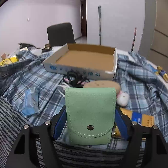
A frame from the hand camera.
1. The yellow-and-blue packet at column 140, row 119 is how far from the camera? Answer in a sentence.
The yellow-and-blue packet at column 140, row 119 has a depth from the camera of 11.1 cm.
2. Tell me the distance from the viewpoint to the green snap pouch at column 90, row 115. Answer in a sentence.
From the look of it, the green snap pouch at column 90, row 115 is 10.2 cm from the camera.
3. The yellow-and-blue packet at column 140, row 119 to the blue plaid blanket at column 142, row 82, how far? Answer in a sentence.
The 3D distance between the yellow-and-blue packet at column 140, row 119 and the blue plaid blanket at column 142, row 82 comes to 13.1 cm.
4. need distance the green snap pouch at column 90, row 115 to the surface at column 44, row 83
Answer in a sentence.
The distance of the green snap pouch at column 90, row 115 from the surface at column 44, row 83 is about 19.4 cm.
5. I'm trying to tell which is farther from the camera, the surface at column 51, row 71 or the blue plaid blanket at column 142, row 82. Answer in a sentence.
Comparing the surface at column 51, row 71 with the blue plaid blanket at column 142, row 82, the object at greater depth is the surface at column 51, row 71.
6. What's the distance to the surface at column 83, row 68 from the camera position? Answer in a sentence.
The camera's distance to the surface at column 83, row 68 comes out to 20.9 cm.
